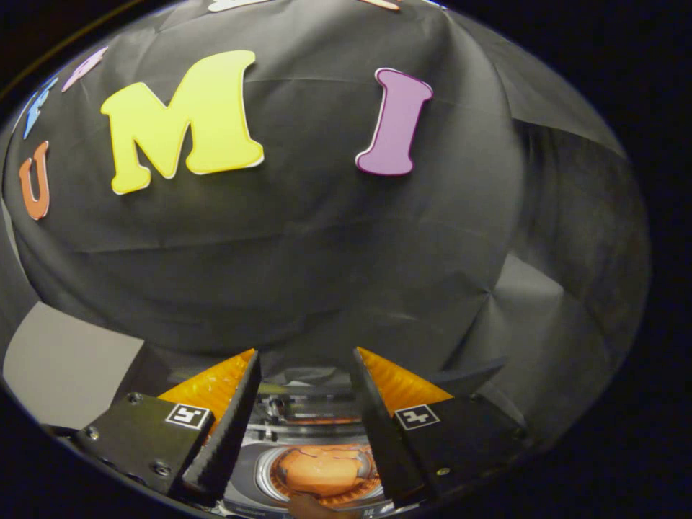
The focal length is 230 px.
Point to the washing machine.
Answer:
(304,425)

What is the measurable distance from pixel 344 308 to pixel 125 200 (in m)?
0.644

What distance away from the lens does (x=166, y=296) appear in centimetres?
47.5

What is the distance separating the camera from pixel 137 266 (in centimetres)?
41.1

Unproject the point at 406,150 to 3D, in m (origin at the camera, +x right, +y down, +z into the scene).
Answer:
(0.128, -0.247, 0.405)

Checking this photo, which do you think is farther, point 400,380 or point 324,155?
point 324,155

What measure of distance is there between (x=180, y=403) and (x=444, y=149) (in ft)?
1.836

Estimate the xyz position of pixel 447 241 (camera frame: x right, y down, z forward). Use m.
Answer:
(0.254, -0.050, 0.533)

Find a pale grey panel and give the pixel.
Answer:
[66, 364]

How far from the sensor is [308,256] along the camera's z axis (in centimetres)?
51.0

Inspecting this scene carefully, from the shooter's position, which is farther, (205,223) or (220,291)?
(220,291)

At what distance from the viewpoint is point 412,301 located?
2.055ft

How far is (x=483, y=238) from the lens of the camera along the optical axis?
511 millimetres

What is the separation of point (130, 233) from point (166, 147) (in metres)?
0.257

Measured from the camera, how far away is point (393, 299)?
0.636m

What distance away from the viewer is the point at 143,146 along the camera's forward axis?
0.851 feet

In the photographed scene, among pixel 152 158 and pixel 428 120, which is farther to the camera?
pixel 428 120

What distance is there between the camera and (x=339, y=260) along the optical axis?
1.756 ft

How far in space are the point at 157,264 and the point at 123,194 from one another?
21.9 cm
